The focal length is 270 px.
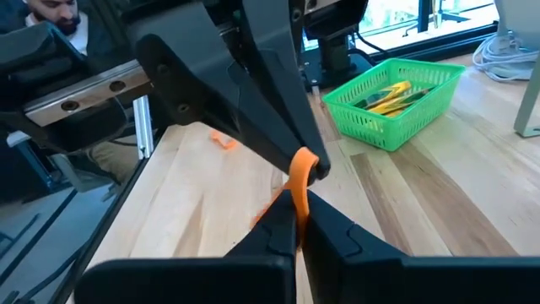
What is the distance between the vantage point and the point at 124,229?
339mm

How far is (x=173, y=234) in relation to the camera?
0.311 metres

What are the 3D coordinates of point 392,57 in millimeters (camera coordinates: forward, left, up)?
(552, -239, 193)

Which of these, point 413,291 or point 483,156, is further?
point 483,156

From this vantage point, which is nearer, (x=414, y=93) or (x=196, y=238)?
(x=196, y=238)

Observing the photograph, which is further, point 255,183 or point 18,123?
point 255,183

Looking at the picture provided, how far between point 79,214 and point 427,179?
7.213 feet

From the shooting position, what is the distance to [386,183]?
297mm

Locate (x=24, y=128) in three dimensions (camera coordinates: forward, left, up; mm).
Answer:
(109, 100, 9)

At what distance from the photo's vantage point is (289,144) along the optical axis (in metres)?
0.099

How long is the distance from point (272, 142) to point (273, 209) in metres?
0.026

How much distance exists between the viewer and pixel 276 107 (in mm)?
109

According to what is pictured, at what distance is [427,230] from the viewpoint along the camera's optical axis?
24.0 centimetres

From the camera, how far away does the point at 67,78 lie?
4.46 inches

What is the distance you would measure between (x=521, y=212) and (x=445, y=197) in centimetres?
5.6

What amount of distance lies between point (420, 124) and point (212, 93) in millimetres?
316

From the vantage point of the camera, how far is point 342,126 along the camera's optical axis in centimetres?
37.9

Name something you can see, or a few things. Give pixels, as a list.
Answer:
- orange band (300, 176)
